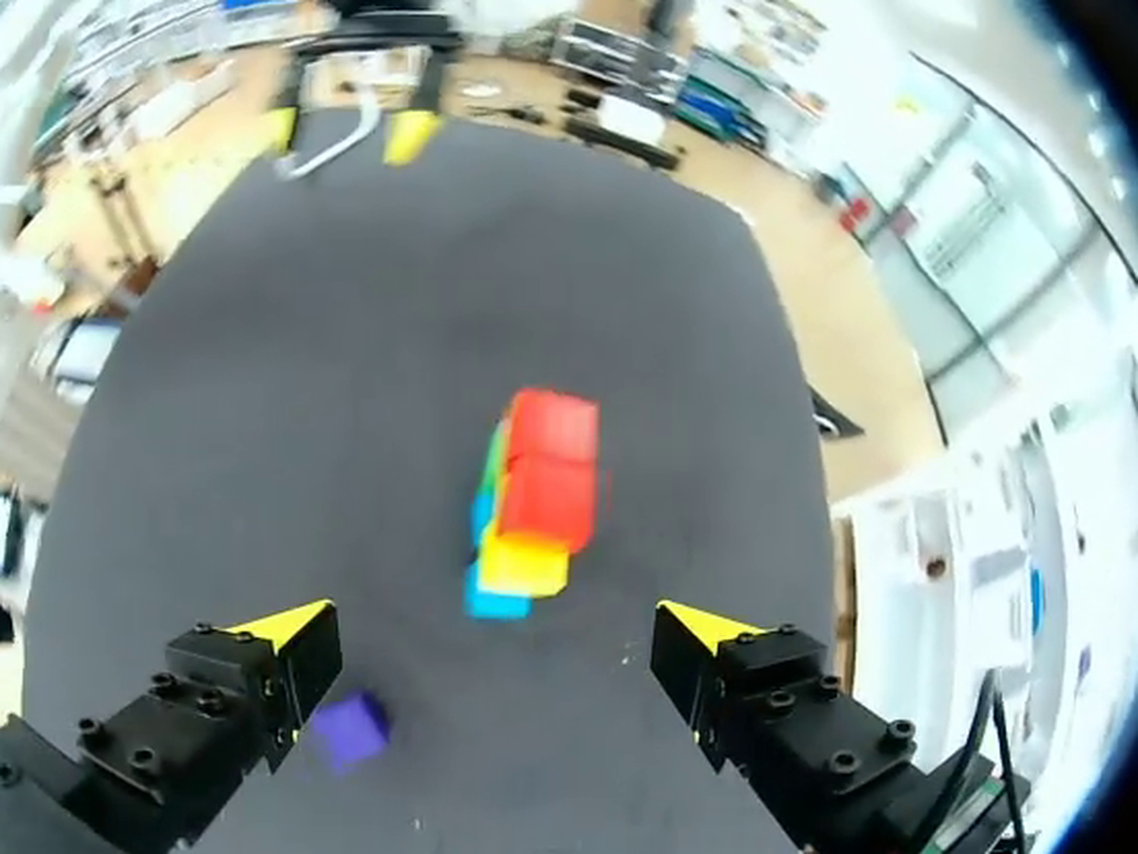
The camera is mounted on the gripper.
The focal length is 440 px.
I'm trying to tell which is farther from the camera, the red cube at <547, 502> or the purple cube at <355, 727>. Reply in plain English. Checking the red cube at <547, 502> against the purple cube at <355, 727>, the farther from the camera turns out to be the purple cube.
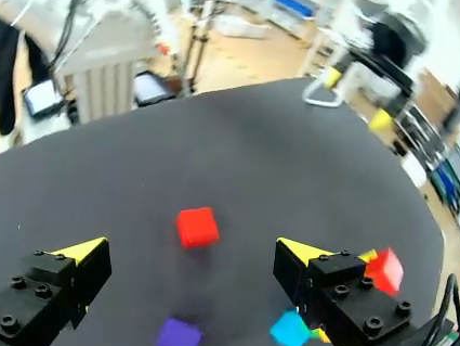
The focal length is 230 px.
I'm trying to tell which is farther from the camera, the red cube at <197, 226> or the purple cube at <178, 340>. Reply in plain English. Checking the red cube at <197, 226> against the purple cube at <178, 340>, the farther from the camera turns out to be the red cube.
